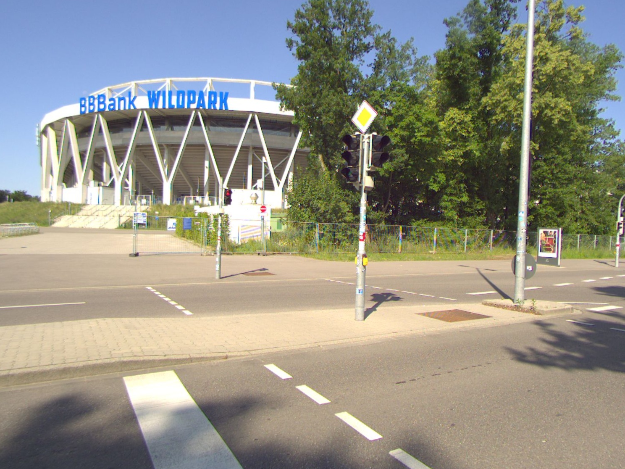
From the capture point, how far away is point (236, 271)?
51.1 feet

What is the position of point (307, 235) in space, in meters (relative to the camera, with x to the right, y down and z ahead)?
(-0.33, 0.09, 27.78)

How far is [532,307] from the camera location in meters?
8.69

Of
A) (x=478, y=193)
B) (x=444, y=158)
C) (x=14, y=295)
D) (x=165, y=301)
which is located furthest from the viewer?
(x=478, y=193)

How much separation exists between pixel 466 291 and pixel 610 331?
4647 millimetres

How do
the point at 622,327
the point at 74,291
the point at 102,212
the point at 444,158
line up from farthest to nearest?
the point at 102,212 > the point at 444,158 > the point at 74,291 > the point at 622,327

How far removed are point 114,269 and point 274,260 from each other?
7457 millimetres

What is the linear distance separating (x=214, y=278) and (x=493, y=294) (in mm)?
8515

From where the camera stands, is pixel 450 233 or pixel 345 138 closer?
pixel 345 138

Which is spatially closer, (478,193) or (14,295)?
(14,295)

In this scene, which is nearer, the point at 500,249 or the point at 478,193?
the point at 500,249

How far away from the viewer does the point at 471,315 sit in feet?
25.7

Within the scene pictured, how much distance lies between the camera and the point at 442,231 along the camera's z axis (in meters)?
33.9

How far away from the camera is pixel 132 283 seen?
1211 cm

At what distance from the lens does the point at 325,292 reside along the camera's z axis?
34.8 feet

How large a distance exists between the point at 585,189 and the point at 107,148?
246 ft

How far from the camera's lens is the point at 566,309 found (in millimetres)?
9002

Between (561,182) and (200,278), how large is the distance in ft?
161

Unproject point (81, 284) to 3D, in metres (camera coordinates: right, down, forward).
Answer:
(-6.56, 1.38, 11.62)

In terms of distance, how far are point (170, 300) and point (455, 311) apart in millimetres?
5933

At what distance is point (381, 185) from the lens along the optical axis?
33.3m

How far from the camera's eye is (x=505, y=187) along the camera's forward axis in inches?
1545

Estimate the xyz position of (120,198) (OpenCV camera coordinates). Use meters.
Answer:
(-35.46, -6.48, 75.80)
